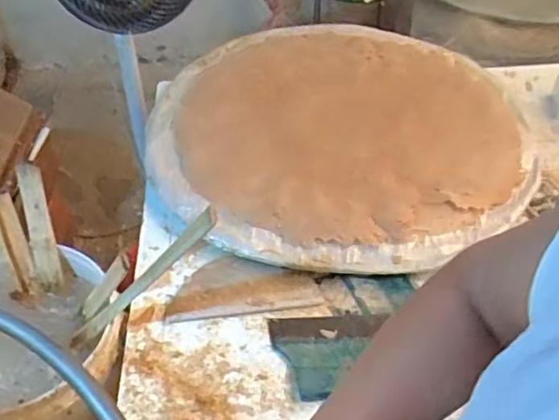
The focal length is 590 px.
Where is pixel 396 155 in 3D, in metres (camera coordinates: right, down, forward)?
(0.198, -0.092, 1.007)

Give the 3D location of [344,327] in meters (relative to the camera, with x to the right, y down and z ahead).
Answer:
(0.086, 0.156, 0.791)

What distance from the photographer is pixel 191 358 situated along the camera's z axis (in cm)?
77.0

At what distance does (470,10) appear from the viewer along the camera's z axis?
1.902 m

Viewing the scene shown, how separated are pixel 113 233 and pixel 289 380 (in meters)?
1.245

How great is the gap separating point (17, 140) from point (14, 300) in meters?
0.635

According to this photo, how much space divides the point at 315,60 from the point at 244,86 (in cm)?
16.0

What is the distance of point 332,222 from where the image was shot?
0.887 metres

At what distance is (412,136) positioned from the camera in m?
1.040

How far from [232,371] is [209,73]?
2.124 feet

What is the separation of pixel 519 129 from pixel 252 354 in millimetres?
621

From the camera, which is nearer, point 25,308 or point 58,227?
point 25,308

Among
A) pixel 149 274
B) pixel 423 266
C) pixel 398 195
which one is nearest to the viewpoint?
pixel 149 274

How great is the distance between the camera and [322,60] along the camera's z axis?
3.951 feet

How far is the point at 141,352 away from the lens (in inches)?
30.29

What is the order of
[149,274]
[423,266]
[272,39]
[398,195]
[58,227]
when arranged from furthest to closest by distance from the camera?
[58,227]
[272,39]
[398,195]
[423,266]
[149,274]

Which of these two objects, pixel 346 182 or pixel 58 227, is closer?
pixel 346 182

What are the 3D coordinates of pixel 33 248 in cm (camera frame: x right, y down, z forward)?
(-36.2, 5.6, 87.5)

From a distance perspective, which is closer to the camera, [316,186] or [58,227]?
[316,186]

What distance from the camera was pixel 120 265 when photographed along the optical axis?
0.808 m

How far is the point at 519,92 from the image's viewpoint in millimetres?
1224

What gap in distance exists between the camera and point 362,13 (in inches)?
80.59

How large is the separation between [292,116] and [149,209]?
0.339 metres
